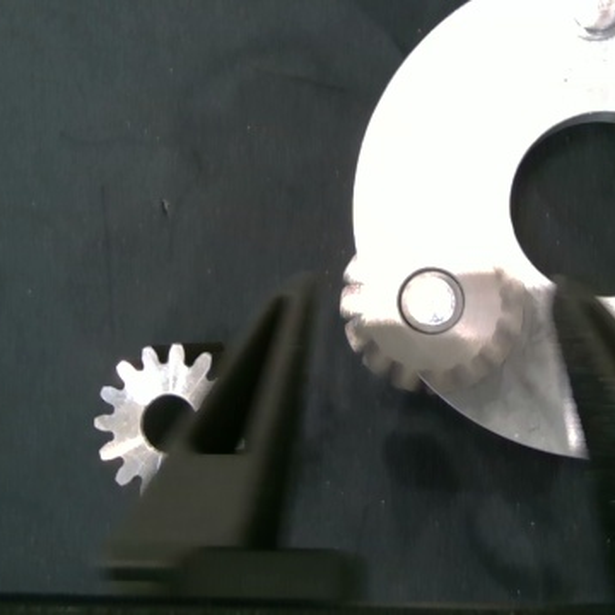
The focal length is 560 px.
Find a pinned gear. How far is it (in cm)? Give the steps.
Pixel: (426, 325)
Edges: (348, 321), (518, 335)
Span in the image = sqrt((518 - 348)^2 + (335 - 321)^2) = 171 px
Physical span: about 3.8 cm
Depth = focal length * physical span / span in the image = 560 * 3.8 / 171 = 12.4 cm
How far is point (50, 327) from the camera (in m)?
0.176
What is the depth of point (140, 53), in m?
0.178
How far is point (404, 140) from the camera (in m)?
0.162
